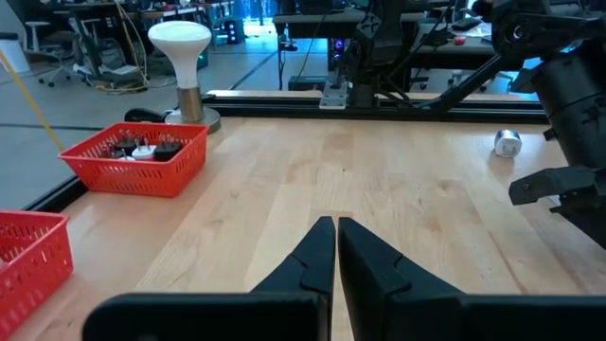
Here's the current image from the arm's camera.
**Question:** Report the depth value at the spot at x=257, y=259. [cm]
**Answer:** About 29.3 centimetres.

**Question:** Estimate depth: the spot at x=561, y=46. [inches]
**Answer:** About 11.0 inches.

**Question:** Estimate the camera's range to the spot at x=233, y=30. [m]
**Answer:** About 4.728 metres.

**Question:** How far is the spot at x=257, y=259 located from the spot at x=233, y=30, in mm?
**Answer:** About 5106 millimetres.

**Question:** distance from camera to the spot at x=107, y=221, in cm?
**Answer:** About 34.7 centimetres.

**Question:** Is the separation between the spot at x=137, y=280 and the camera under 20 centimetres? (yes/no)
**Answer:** No.

